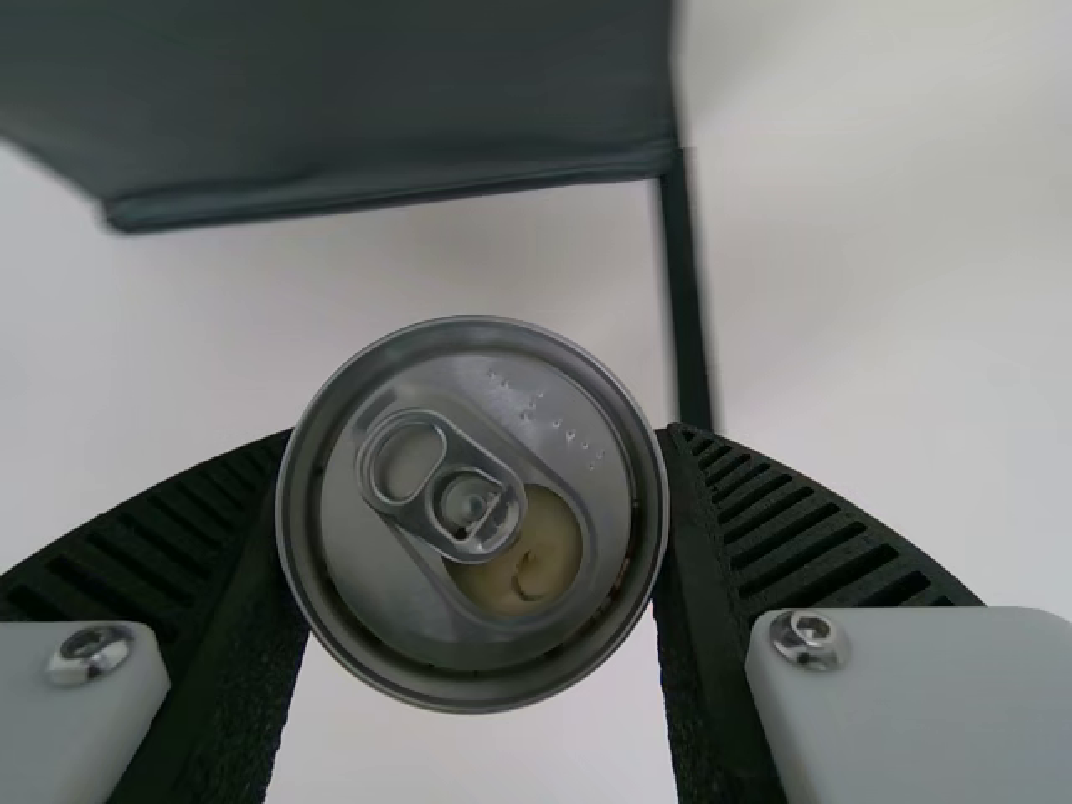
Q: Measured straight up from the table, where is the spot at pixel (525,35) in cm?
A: It's 9.0 centimetres up.
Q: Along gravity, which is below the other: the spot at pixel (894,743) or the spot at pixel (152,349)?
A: The spot at pixel (152,349) is lower.
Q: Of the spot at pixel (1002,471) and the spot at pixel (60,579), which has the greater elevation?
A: It's the spot at pixel (60,579).
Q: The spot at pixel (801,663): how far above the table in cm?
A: Its height is 22.6 centimetres.
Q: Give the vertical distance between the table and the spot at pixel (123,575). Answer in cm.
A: It's 22.0 centimetres up.
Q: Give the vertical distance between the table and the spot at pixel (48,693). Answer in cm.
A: Its height is 23.6 centimetres.
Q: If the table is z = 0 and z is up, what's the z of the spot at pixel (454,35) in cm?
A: It's 9.6 centimetres up.
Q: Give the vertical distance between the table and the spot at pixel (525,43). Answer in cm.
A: Its height is 8.6 centimetres.
